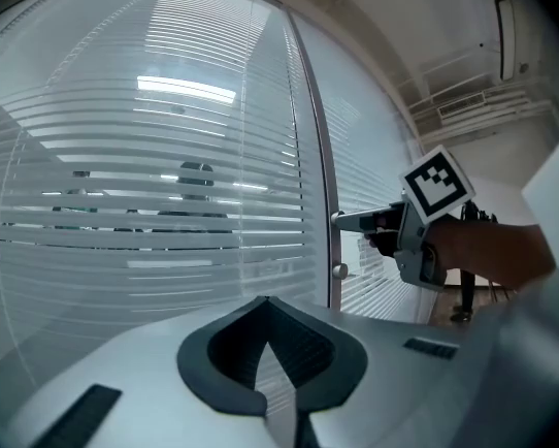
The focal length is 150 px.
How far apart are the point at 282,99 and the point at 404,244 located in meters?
0.329

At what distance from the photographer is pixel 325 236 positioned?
28.8 centimetres

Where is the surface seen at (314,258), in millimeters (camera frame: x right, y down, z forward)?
(61, 60, 268)

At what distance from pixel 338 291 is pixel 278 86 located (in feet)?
1.459

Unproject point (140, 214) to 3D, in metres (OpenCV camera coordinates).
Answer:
(-0.151, -0.011, 0.132)

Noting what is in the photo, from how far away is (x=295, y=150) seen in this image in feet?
0.892

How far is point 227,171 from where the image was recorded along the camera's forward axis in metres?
0.198

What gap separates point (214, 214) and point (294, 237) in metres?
0.129

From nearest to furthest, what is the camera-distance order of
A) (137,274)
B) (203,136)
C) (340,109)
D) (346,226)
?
(137,274), (203,136), (346,226), (340,109)

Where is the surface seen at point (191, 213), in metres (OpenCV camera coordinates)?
(-0.104, -0.013, 0.167)

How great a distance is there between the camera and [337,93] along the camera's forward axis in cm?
41.5

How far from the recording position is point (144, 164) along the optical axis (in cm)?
13.7

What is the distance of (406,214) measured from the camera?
0.498 feet

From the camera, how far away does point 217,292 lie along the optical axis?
17.2 cm

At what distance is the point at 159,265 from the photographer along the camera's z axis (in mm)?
138

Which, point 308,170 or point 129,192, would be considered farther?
point 308,170

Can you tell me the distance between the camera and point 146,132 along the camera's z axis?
0.452ft

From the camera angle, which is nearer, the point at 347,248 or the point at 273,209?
the point at 273,209

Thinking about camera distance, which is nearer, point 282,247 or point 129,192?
point 129,192

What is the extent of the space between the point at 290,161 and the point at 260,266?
183 millimetres

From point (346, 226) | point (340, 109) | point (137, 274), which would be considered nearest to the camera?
point (137, 274)

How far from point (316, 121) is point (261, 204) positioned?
25.3cm

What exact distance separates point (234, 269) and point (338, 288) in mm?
215
